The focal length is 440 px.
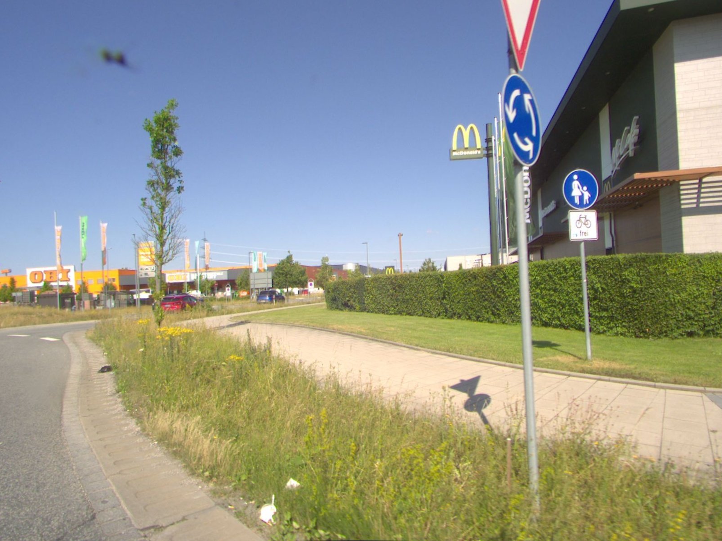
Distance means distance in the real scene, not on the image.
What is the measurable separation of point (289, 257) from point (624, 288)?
36.5m

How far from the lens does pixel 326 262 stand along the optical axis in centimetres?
5545

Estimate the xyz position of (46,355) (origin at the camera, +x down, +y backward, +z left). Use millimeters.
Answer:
(1835, -9840, 7089)

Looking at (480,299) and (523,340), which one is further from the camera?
(480,299)

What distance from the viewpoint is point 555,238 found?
31252 mm

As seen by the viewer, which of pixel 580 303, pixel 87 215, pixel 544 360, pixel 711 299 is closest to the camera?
pixel 544 360

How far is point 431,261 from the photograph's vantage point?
251ft

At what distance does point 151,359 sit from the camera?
752 cm

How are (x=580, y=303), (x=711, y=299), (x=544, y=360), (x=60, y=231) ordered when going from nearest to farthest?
(x=544, y=360), (x=711, y=299), (x=580, y=303), (x=60, y=231)

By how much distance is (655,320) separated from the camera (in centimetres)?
910

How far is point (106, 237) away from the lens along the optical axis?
47.1m

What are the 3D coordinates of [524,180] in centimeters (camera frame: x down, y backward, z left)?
(-416, -2143, -782)

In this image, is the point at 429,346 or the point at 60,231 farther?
the point at 60,231

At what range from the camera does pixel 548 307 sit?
11.2 meters

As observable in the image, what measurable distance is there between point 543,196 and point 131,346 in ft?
117

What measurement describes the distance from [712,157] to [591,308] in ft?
25.1

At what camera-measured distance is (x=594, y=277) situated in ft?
32.4

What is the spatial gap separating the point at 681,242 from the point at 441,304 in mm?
7608

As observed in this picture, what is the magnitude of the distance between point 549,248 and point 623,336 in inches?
1112

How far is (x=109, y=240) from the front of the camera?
4716cm

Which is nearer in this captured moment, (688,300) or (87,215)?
(688,300)

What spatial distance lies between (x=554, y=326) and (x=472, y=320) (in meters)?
3.12

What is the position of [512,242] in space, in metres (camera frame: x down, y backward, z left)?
(-1.48, -25.10, -8.54)
